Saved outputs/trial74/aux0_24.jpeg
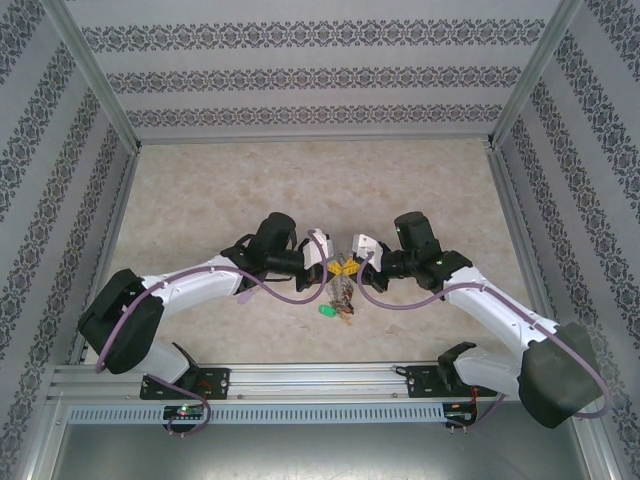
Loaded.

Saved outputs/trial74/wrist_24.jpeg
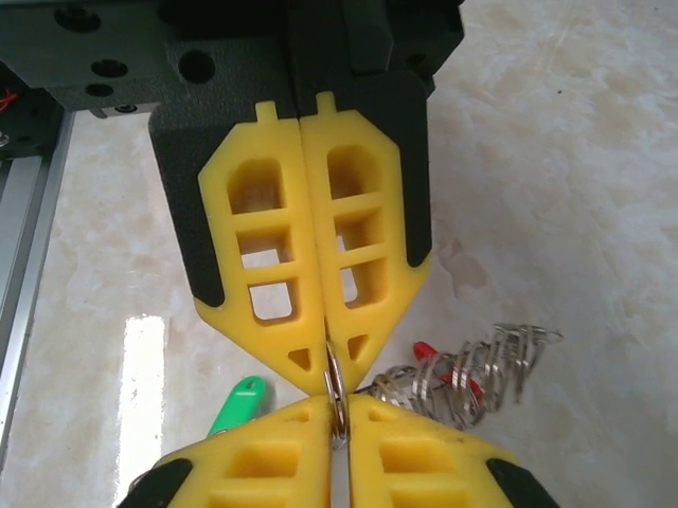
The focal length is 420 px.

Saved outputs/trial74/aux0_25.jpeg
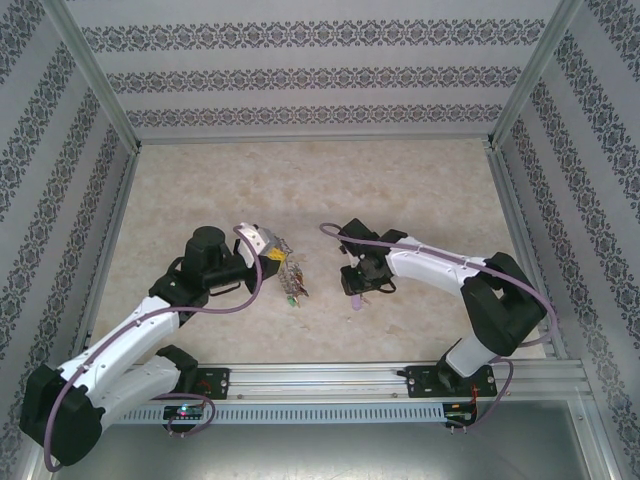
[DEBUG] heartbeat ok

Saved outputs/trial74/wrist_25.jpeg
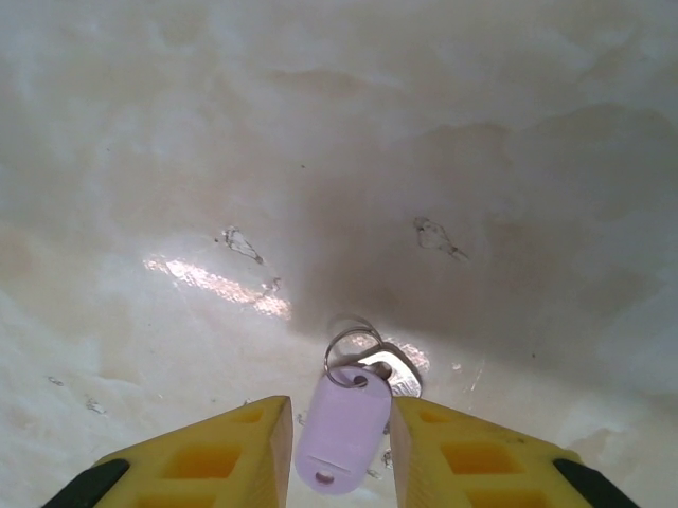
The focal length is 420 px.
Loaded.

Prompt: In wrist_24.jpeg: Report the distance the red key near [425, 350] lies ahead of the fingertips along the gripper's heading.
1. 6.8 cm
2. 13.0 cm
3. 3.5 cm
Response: 2.

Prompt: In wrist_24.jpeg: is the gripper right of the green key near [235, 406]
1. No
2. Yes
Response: 2.

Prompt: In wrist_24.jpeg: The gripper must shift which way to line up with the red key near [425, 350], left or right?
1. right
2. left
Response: 1.

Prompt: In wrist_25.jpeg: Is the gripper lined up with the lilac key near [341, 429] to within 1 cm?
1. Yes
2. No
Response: 2.

